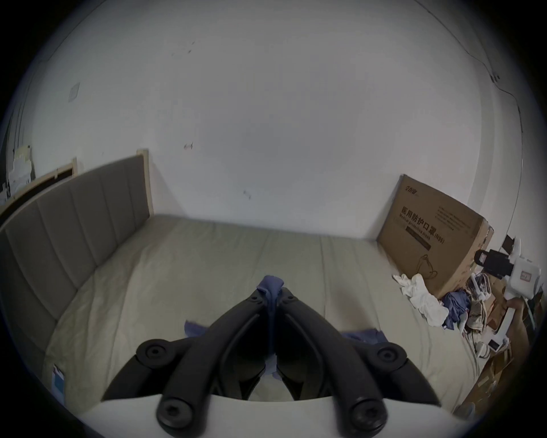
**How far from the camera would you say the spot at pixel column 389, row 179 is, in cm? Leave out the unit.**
82.4

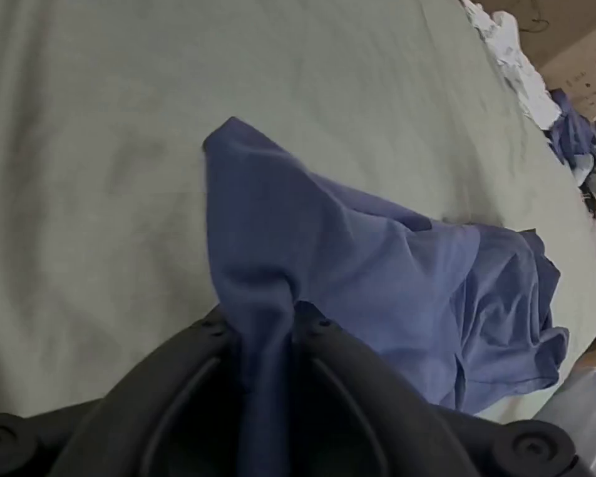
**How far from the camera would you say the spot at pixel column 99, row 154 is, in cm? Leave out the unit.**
17.1

